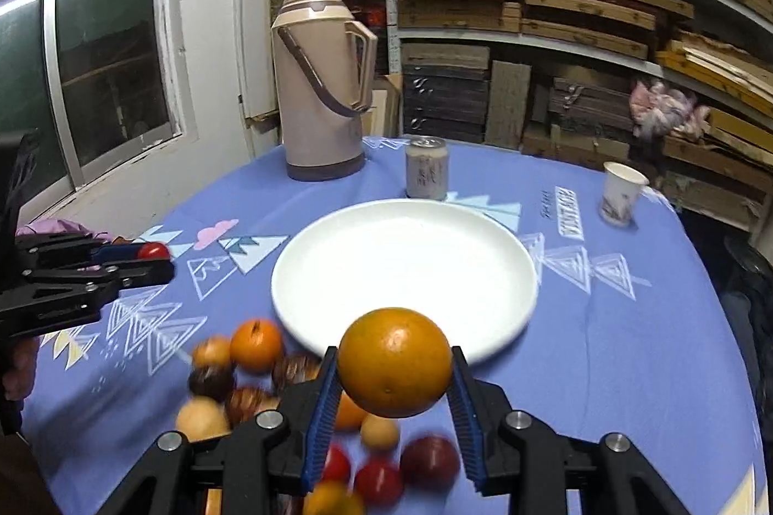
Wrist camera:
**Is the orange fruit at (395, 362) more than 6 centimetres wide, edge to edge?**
no

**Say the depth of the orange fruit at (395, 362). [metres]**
0.10 metres

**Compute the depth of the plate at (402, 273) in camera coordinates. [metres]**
0.36 metres

